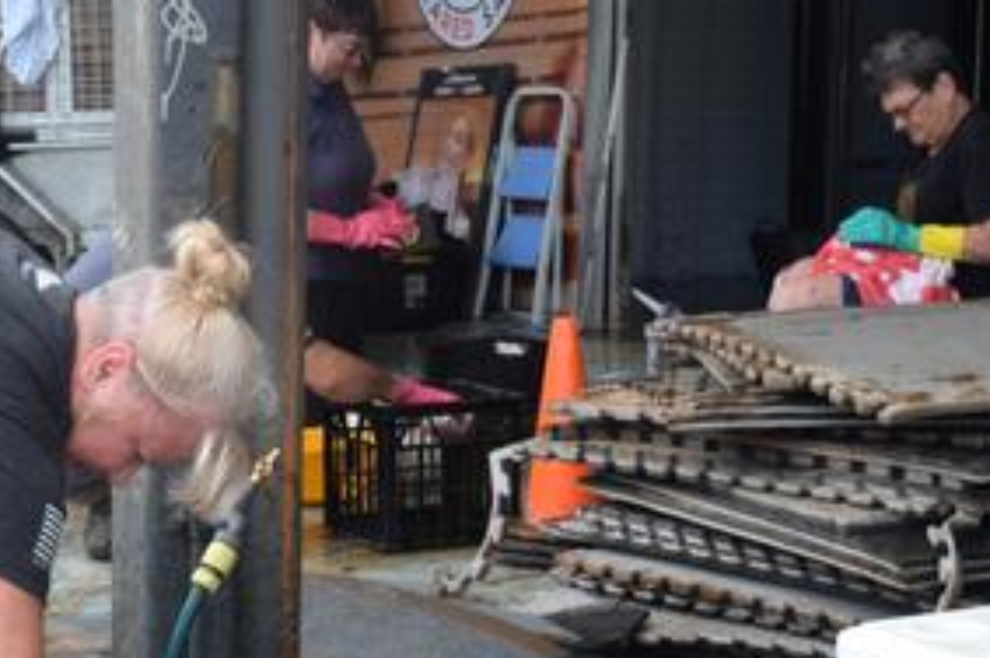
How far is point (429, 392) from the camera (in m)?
8.098
